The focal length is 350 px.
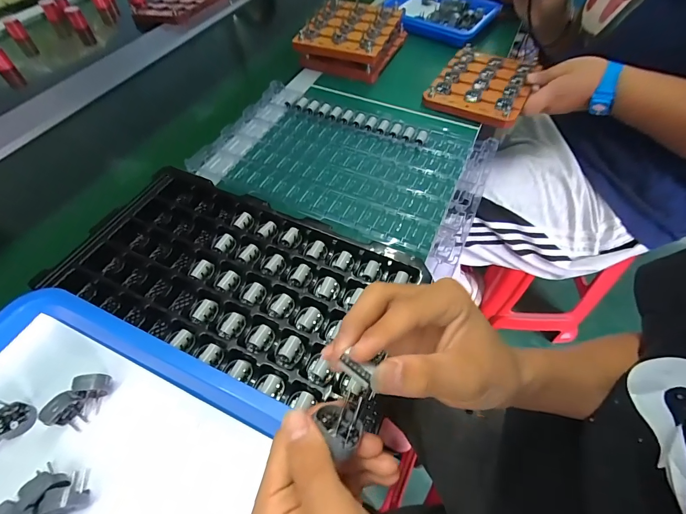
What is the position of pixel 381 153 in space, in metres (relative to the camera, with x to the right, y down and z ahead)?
(0.054, -0.145, 0.496)

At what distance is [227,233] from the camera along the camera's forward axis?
15.69 inches

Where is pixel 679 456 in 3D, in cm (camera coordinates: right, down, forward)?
(22.6, 13.4, 23.6)

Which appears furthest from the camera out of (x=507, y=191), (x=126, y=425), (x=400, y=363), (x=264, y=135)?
(x=507, y=191)

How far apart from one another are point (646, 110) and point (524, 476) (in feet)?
1.716

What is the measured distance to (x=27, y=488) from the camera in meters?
0.259

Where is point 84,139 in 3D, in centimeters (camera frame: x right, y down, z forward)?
(-87.8, -40.0, 119.6)

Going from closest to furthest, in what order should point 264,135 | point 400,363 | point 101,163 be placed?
point 400,363 < point 264,135 < point 101,163

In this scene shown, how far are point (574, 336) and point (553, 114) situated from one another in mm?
778

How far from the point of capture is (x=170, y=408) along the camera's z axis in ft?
1.054

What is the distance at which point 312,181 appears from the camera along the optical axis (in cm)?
46.4

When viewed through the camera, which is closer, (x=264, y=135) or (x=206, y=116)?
(x=264, y=135)

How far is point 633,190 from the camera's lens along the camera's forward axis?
56.2 cm

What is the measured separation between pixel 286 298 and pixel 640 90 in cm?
56.9

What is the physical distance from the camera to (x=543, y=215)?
610 mm

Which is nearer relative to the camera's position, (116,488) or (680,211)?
(116,488)

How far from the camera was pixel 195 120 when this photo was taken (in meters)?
1.439

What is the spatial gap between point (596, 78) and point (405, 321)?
0.578m

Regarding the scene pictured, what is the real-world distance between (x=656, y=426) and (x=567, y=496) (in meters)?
0.140

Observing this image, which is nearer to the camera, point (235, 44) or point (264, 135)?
point (264, 135)

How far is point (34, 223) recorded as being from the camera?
1171 mm

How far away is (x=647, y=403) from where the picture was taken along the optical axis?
267 mm

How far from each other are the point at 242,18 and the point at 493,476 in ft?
6.176
